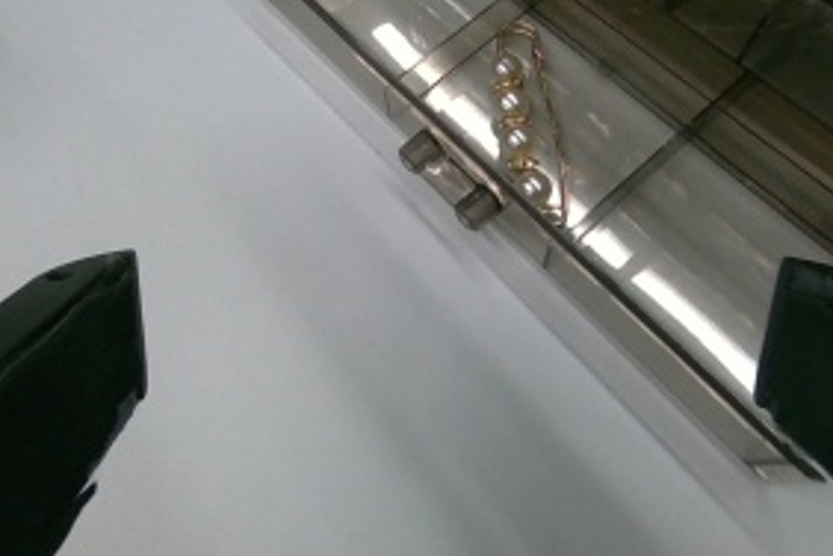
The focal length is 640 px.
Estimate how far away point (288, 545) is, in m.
0.169
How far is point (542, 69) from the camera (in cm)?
21.7
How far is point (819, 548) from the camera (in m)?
0.154
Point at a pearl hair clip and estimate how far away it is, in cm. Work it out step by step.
Pixel: (521, 143)
Edge pixels: (498, 132), (555, 120)
Apparent span = √((555 - 498)² + (132 - 120)²) = 58 px
Physical span ≈ 1.9 cm
Depth = focal length × physical span / apparent span = 640 × 1.9 / 58 = 21.0 cm
